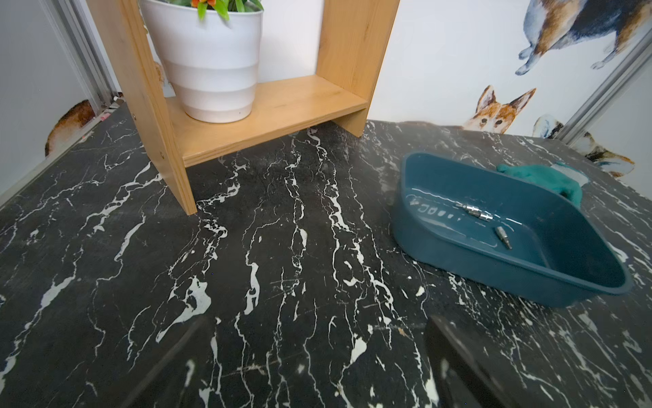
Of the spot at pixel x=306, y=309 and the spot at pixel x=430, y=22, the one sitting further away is the spot at pixel x=430, y=22.
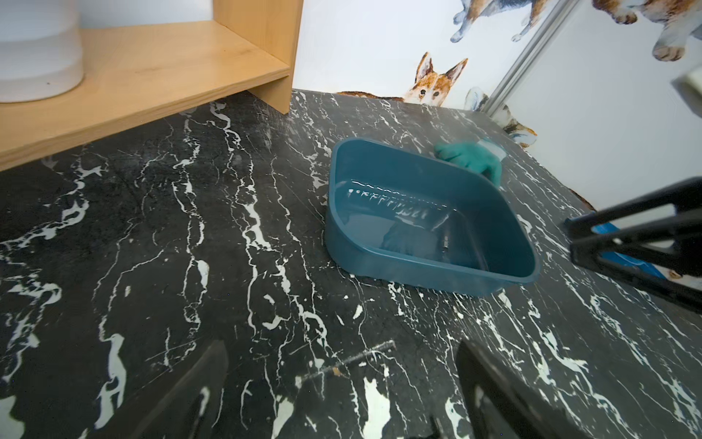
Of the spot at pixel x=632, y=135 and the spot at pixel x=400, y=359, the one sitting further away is the spot at pixel x=632, y=135.
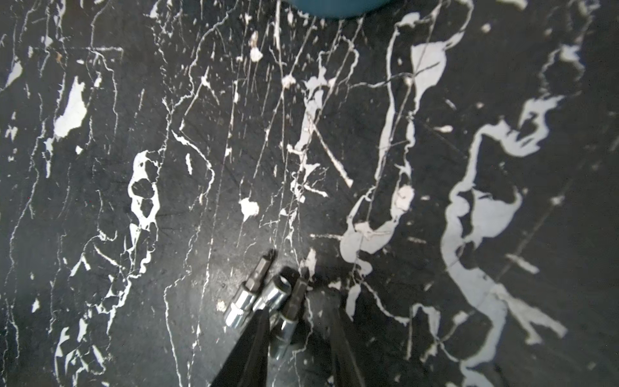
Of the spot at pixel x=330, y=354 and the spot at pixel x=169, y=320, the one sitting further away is the spot at pixel x=169, y=320.
